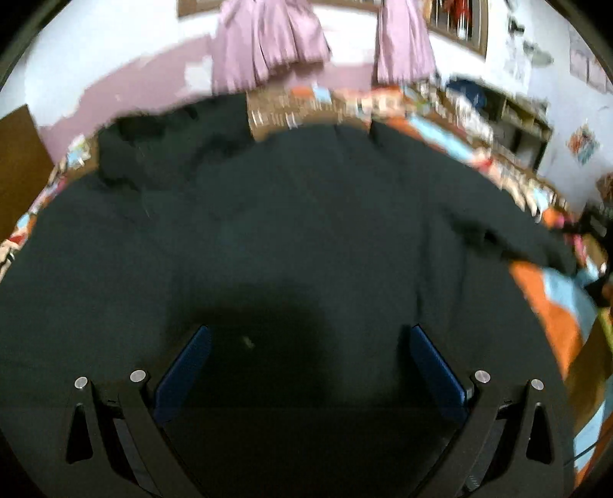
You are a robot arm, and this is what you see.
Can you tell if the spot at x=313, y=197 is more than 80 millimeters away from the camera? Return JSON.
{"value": true}

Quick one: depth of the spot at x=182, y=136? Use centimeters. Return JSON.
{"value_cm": 21}

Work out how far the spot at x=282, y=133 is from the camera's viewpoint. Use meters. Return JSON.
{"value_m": 0.24}

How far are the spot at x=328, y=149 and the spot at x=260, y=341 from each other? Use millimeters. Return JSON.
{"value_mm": 177}

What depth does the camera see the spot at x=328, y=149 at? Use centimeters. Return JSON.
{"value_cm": 20}

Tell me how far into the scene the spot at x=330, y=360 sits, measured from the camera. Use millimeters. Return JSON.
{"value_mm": 98}

